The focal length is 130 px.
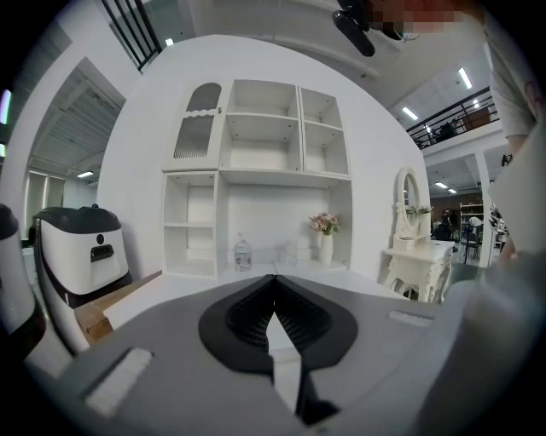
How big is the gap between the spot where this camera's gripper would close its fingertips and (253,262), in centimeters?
70.8

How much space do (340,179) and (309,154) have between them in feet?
1.098

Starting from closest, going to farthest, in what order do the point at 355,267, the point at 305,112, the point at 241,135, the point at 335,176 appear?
the point at 335,176 → the point at 241,135 → the point at 305,112 → the point at 355,267

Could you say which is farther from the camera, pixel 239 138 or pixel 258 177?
pixel 239 138

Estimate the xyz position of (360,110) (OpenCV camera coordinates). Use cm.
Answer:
(87.1, -107.2, 92.8)

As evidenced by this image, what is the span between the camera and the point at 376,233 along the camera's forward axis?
0.925 meters

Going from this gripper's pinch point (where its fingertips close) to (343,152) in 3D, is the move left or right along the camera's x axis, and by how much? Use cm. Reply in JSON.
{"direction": "right", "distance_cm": 39.1}

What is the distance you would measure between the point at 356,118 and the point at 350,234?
43.80 inches

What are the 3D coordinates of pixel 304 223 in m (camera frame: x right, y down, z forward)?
(0.203, 0.049, 0.831)

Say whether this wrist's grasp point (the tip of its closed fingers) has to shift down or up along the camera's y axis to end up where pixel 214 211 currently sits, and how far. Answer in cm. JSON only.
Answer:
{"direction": "up", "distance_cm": 7.3}

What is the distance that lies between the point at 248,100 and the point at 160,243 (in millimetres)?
1023

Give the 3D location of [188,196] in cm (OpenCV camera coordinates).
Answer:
(-53.2, -12.4, 71.4)

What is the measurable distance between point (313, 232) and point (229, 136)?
0.794m

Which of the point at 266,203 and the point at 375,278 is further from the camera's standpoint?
the point at 375,278

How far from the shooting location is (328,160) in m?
0.801

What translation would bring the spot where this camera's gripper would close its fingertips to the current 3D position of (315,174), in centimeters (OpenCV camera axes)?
(19.1, -25.3, 48.1)

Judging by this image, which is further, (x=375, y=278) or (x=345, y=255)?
(x=375, y=278)

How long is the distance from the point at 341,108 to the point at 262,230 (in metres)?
1.277

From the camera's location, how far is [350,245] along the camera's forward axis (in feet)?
2.063

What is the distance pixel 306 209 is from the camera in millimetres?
834

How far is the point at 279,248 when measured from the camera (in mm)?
802

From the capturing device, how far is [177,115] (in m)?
0.476

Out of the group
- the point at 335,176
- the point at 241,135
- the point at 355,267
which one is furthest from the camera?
the point at 355,267

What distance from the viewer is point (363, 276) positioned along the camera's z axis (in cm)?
52.7

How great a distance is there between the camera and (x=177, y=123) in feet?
1.570

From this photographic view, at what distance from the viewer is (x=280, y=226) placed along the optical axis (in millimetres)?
806

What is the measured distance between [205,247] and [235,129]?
2.415ft
